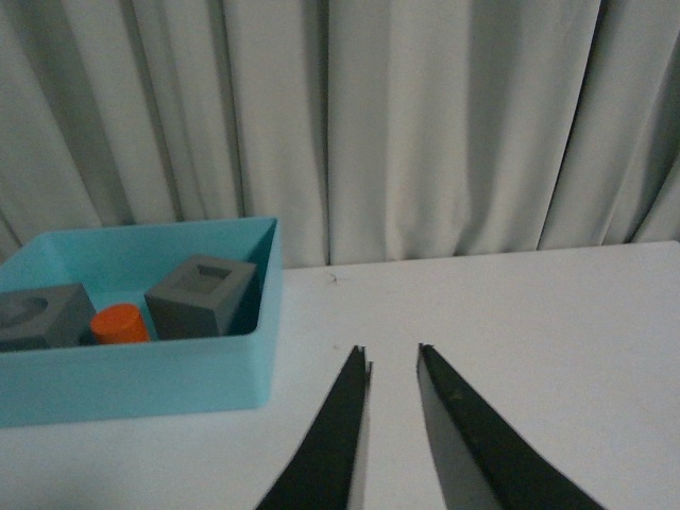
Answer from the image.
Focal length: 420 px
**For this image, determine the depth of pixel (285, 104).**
0.513 meters.

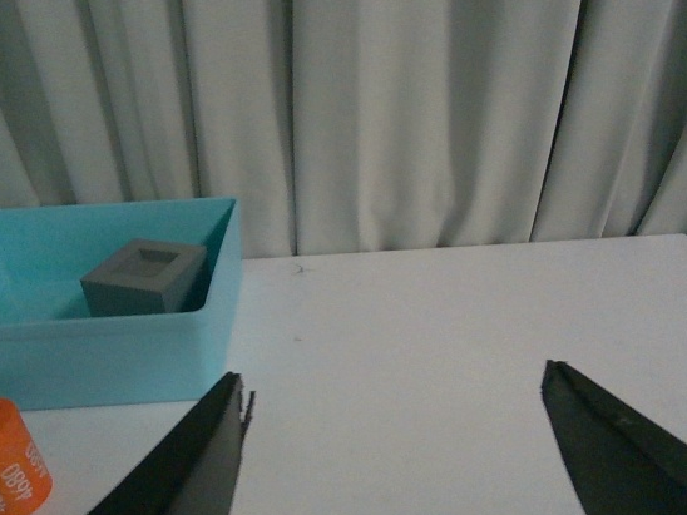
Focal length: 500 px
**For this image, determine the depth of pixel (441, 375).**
0.486 meters.

